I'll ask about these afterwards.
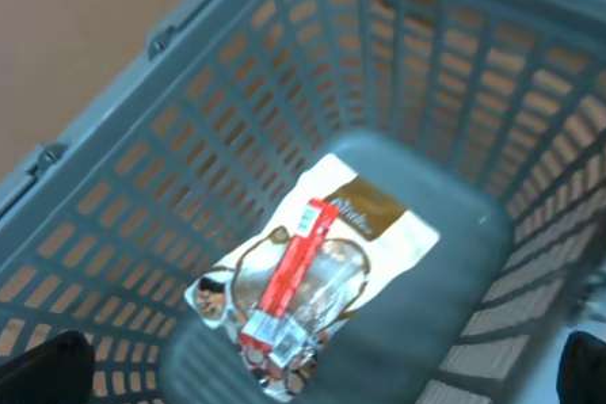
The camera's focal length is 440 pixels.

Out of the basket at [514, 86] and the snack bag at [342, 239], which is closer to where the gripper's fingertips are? The basket
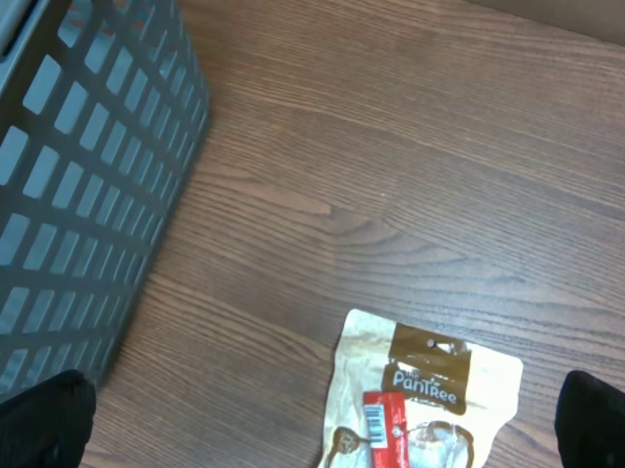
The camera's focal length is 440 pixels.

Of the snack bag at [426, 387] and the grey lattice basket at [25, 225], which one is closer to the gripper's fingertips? The grey lattice basket
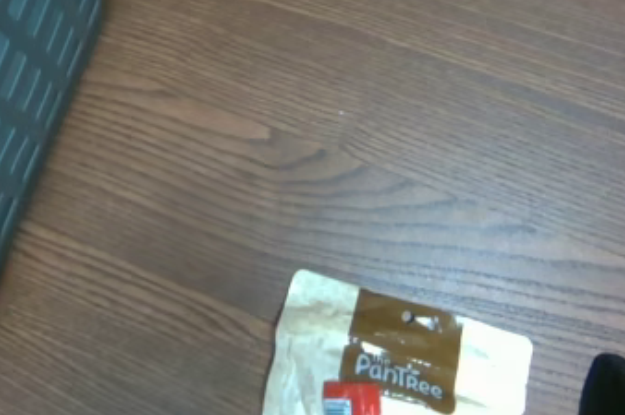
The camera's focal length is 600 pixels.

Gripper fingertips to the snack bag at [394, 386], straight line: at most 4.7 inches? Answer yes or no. No
